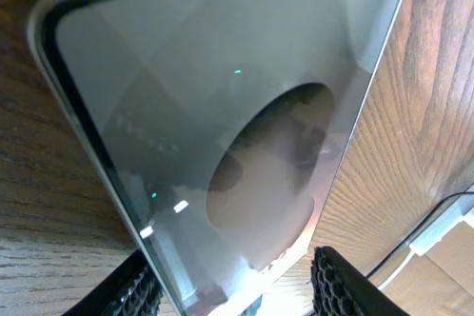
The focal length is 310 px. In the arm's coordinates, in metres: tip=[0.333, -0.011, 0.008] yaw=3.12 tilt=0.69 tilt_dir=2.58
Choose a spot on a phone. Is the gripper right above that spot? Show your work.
Phone: pixel (209, 75)
Where the gripper would land: (217, 244)
Error right in the image ≈ 0.001 m
Error up in the image ≈ 0.062 m
Image right, in the arm's axes = (cos(yaw), sin(yaw)) = (cos(3.12), sin(3.12)) = (-1.000, 0.022)
Image up, in the arm's axes = (-sin(yaw), cos(yaw)) = (-0.022, -1.000)
Move = error right × image right + error up × image up = 0.001 × (-1.000, 0.022) + 0.062 × (-0.022, -1.000) = (-0.002, -0.062) m
Goal = tip + move = (0.333, -0.011) + (-0.002, -0.062) = (0.331, -0.073) m
Length of the move = √((-0.002)² + (-0.062)²) = 0.062 m
Lined up (within 0.02 m)? 0.062 ≥ 0.02, so no
